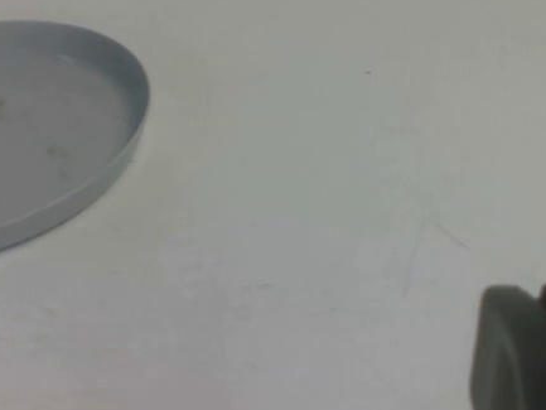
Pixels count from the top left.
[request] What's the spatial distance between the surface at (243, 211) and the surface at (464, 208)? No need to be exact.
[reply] 4 inches.
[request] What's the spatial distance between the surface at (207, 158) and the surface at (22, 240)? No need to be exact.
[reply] 4 inches.
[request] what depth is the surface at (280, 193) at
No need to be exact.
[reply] 14 inches.
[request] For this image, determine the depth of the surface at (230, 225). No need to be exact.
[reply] 13 inches.
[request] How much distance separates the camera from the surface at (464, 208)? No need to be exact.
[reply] 14 inches.
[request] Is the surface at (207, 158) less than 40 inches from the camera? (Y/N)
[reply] Y.
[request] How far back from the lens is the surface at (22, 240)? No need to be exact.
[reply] 13 inches.
